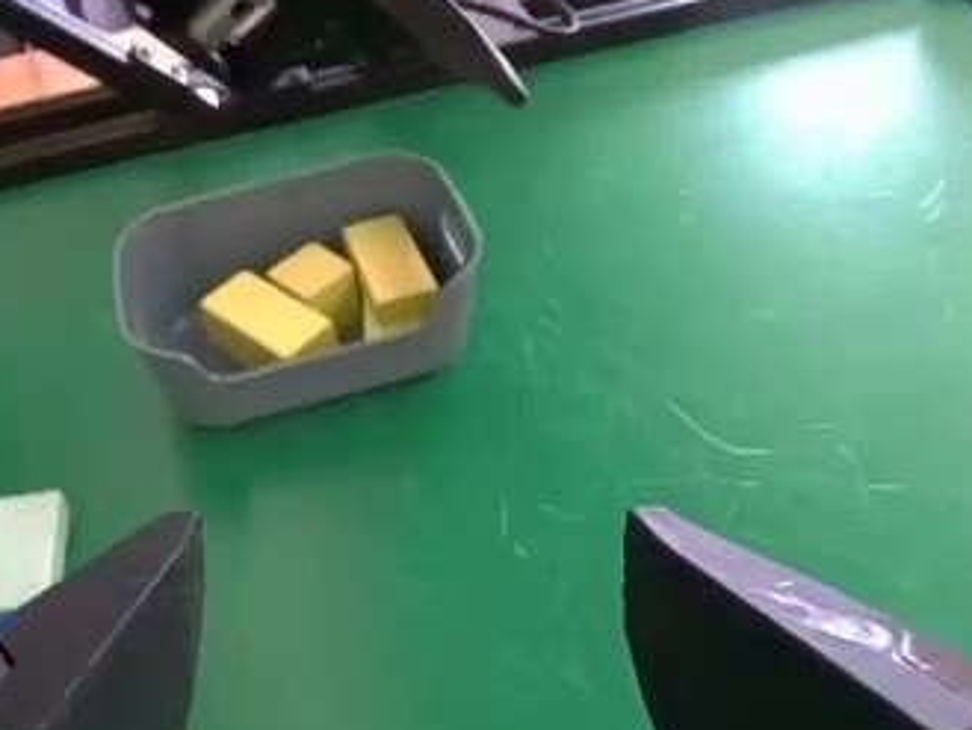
What's the lateral misalignment of the grey bin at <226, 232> relative to the jaws, in cm? 6.8 centimetres left
Operator question: is the yellow block at <267, 329> to the gripper's left in this view? Write 1 for yes and 0 for no. 1
i need the depth for the yellow block at <267, 329>
Report lengths in cm. 42.3 centimetres
What's the forward offset of the grey bin from the fingertips along the tool axis, in cm? 36.1 centimetres
